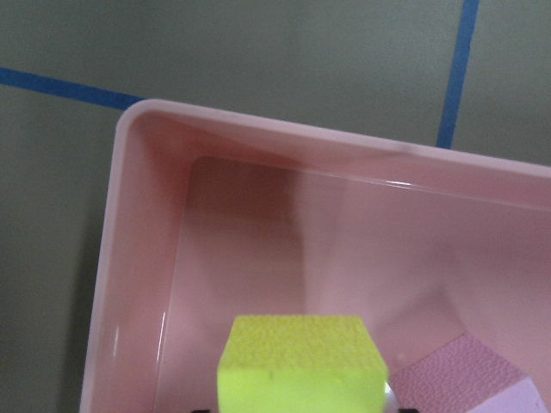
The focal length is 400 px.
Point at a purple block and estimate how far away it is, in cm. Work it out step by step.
Position in the image: (463, 378)
Endpoints: (395, 373), (525, 373)
Size in the image = 525 - 395 = 130 px
Actual size ≈ 7.8 cm
Distance = focal length × actual size / size in the image = 400 × 7.8 / 130 = 24.0 cm
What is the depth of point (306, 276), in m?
0.26
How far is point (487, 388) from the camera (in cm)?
20.9
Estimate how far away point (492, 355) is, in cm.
22.9
